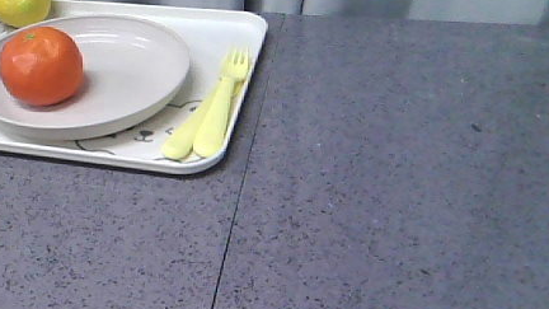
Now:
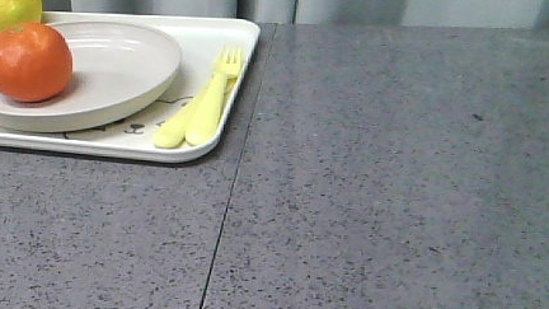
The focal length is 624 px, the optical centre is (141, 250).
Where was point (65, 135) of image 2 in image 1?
[77, 143]
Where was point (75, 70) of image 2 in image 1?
[86, 70]
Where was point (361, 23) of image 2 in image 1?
[368, 16]
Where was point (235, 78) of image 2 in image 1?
[242, 81]
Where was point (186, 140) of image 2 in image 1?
[193, 151]
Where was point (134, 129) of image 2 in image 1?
[143, 136]
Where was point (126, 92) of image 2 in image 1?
[135, 94]
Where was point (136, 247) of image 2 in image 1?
[147, 264]
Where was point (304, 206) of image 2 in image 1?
[305, 223]
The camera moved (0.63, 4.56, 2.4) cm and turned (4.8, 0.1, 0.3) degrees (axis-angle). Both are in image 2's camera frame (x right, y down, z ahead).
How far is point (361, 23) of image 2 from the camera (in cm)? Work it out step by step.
Same point in image 1: (368, 16)
Lens distortion: small
With the camera's turn undone = (368, 16) rotated by (-4.8, -0.1, -0.3) degrees = (360, 73)
Parallax in y = 73 − 23 = 50 px
Pixels from centre = 73 − 250 = -177 px
Depth = (focal length × move down − pixels from centre × move ahead) / parallax = (624 × 4.56 − (-177) × 2.4) / 50 = (2845.44 − (-424.8)) / 50 = 3270.24 / 50 = 65.4 cm
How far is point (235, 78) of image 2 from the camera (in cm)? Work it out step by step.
Same point in image 1: (242, 81)
Lens distortion: small
With the camera's turn undone = (242, 81) rotated by (-4.8, -0.1, -0.3) degrees = (238, 136)
Parallax in y = 136 − 78 = 58 px
Pixels from centre = 136 − 250 = -114 px
Depth = (focal length × move down − pixels from centre × move ahead) / parallax = (624 × 4.56 − (-114) × 2.4) / 58 = (2845.44 − (-273.6)) / 58 = 3119.04 / 58 = 53.8 cm
